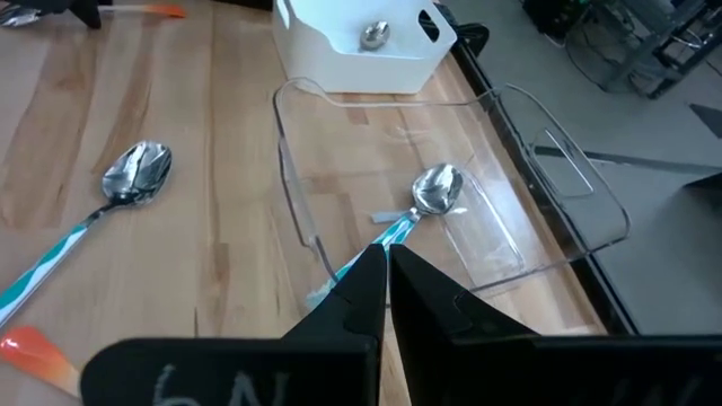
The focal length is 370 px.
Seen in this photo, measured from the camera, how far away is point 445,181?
355 millimetres

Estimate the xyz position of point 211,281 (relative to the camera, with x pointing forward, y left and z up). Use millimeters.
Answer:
(262, 105, -58)

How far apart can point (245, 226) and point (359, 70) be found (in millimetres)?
216

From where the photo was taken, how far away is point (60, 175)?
27.2cm

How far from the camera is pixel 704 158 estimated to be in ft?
8.639

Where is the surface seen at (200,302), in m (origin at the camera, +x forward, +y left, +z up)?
(0.251, 0.109, -0.071)

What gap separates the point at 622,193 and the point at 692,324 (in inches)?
29.14

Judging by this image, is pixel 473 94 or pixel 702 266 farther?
pixel 702 266

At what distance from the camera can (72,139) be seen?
0.292 meters

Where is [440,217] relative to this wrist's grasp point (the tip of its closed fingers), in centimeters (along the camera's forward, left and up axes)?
(25.7, -7.1, 0.2)

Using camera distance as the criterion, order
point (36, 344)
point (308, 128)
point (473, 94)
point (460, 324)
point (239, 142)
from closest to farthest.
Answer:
point (460, 324), point (36, 344), point (239, 142), point (308, 128), point (473, 94)

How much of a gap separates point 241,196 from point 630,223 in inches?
87.14

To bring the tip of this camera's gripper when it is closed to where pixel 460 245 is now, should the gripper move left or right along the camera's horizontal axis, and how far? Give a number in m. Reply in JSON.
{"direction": "right", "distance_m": 0.088}

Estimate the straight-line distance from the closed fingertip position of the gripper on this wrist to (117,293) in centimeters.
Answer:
21.6

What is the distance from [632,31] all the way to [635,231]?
2.112m

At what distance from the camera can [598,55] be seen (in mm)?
3113

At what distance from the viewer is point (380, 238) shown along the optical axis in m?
0.311

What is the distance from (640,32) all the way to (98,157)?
3939mm

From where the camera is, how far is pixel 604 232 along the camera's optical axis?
5.831 feet

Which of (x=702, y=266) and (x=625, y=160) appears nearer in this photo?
(x=702, y=266)

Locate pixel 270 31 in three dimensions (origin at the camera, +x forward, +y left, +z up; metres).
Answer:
(0.462, 0.112, 0.213)

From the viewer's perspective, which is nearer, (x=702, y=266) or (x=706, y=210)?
(x=702, y=266)

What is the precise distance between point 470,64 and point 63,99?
496 mm

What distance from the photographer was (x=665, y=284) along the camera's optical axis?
5.668 feet

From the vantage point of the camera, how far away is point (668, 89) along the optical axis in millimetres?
3083

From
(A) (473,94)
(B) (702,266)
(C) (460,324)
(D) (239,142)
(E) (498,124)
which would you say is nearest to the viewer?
(C) (460,324)

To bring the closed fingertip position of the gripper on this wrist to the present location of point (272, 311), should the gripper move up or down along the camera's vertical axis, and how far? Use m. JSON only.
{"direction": "down", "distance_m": 0.062}
